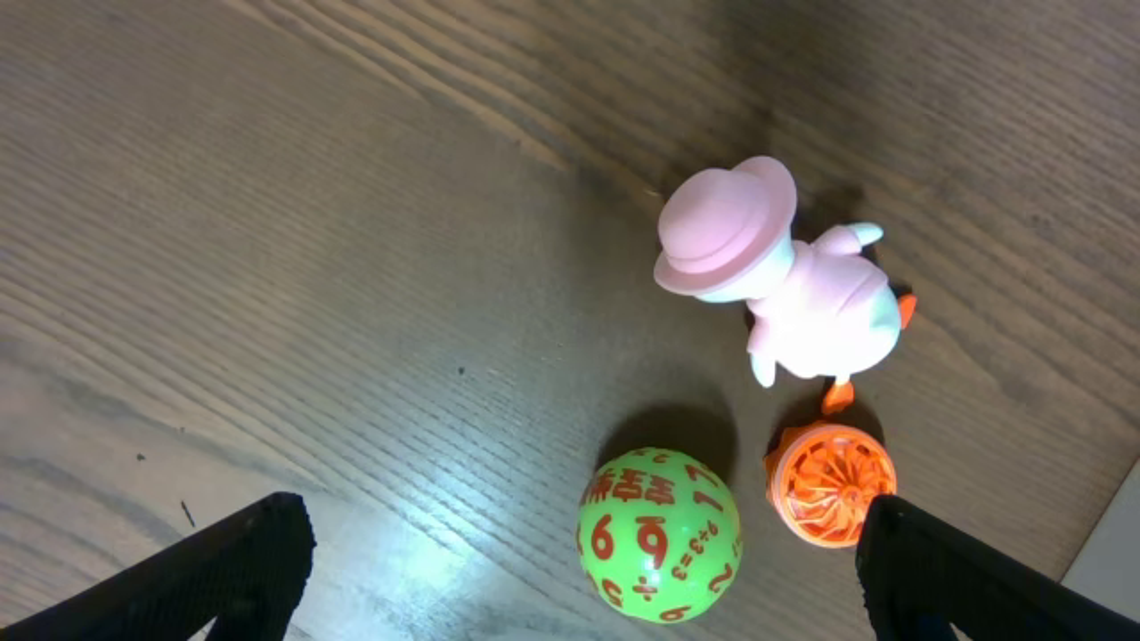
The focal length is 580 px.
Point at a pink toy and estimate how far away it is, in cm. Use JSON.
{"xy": [832, 317], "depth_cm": 22.2}
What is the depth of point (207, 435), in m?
0.272
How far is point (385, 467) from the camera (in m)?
0.270
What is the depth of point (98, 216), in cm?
27.2
